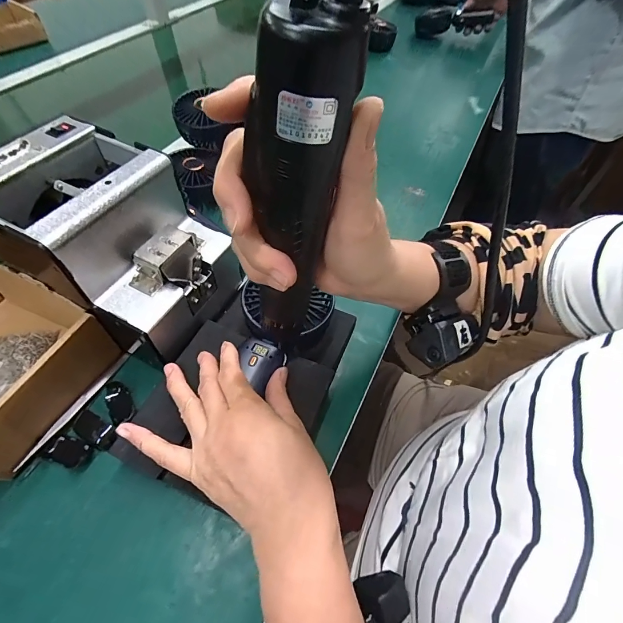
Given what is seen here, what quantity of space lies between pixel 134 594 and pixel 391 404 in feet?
1.182

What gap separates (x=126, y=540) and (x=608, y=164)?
196.2 cm

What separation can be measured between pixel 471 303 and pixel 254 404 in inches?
7.73

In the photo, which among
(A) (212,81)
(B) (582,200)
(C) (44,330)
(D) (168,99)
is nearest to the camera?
(C) (44,330)

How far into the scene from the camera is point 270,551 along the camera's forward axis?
210 millimetres

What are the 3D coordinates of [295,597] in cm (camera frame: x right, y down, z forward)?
(-0.9, 15.9, 19.5)

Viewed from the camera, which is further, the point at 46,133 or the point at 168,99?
the point at 168,99

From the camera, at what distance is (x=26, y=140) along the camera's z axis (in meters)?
0.290

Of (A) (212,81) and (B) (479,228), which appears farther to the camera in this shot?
(A) (212,81)

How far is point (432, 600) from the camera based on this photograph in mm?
216

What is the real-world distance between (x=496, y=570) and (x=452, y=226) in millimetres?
255

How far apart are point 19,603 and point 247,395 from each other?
0.696ft

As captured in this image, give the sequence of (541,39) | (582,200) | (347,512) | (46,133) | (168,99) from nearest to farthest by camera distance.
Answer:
(46,133) → (541,39) → (347,512) → (168,99) → (582,200)

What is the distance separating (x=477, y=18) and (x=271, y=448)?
98.7 centimetres

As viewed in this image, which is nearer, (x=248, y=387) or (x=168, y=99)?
(x=248, y=387)

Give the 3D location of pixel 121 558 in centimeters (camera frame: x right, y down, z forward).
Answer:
(-14.0, 18.2, 25.8)

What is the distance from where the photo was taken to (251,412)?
233mm

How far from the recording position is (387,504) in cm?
36.2

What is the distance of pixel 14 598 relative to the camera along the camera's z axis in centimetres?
24.3

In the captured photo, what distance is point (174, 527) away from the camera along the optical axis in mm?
272

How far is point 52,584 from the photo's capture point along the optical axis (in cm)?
24.7

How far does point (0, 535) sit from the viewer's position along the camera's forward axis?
263mm

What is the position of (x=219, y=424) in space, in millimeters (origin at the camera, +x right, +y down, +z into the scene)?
(-63, 77, 238)
